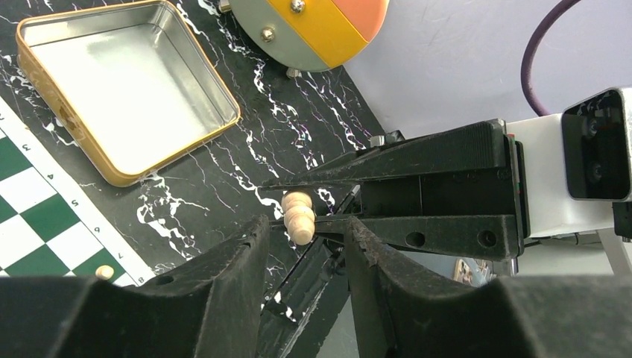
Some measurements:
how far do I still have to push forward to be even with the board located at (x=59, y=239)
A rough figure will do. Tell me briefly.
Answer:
The board: 8 cm.
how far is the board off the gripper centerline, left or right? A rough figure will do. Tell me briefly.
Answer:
About 26 cm to the left.
